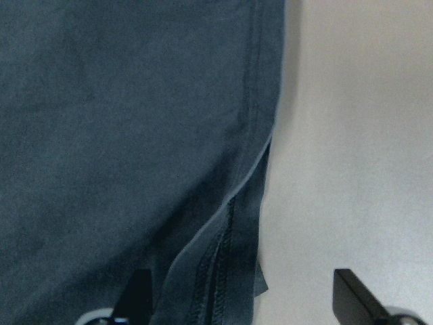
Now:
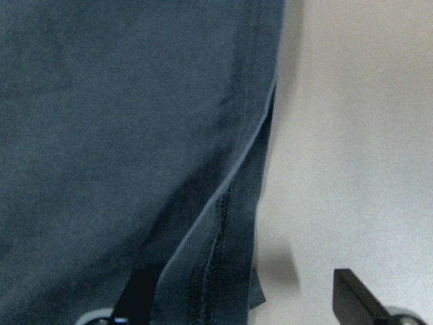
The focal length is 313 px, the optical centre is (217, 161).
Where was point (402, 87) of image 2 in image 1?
[391, 93]
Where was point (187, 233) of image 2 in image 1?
[197, 228]
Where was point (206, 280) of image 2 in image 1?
[216, 270]
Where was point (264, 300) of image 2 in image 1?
[267, 288]
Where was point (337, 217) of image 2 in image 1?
[333, 213]
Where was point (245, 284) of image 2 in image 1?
[251, 273]
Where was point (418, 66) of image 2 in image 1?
[406, 74]
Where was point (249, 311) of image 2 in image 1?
[254, 298]
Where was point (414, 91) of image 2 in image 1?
[402, 97]
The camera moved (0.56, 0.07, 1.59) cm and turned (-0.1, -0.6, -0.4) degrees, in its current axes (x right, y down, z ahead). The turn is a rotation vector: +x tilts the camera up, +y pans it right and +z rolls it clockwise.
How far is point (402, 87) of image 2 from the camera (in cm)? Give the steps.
Match in image 1: (391, 93)
Lens distortion: small
Corrected for the turn = (391, 93) rotated by (0.1, 0.6, 0.4) degrees = (396, 93)
Parallax in x = 396 - 402 = -6 px, too small to triangulate
Depth by eye: about 17.9 cm
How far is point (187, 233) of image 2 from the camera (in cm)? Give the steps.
Match in image 1: (197, 228)
Lens distortion: small
Corrected for the turn = (197, 228) rotated by (0.1, 0.6, 0.4) degrees = (200, 227)
Parallax in x = 200 - 187 = 13 px
Pixels from centre = 200 - 217 = -17 px
Depth = (focal length * move right - pixels from centre * move ahead) / parallax = (313 * 0.56 - (-17) * 1.59) / 13 = (175.28 - (-27.03)) / 13 = 202.31 / 13 = 15.6 cm
